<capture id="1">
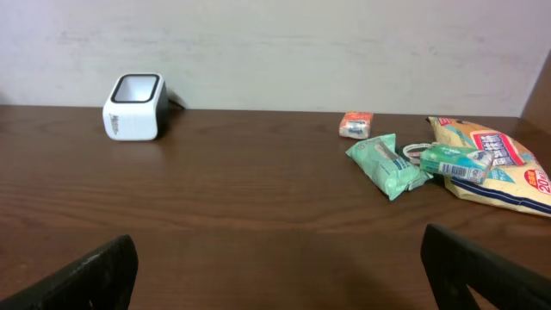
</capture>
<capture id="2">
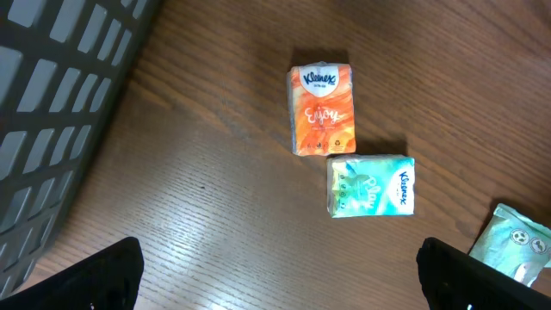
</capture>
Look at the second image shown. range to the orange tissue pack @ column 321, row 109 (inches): 9
